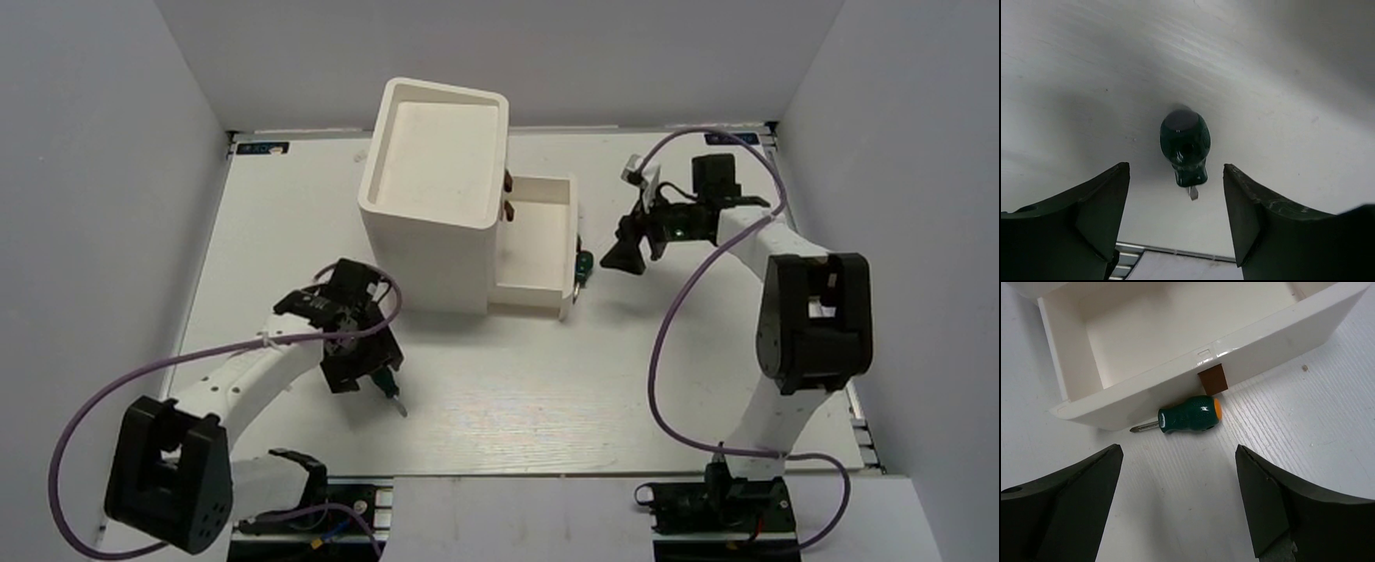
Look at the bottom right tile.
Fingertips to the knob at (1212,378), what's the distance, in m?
0.071
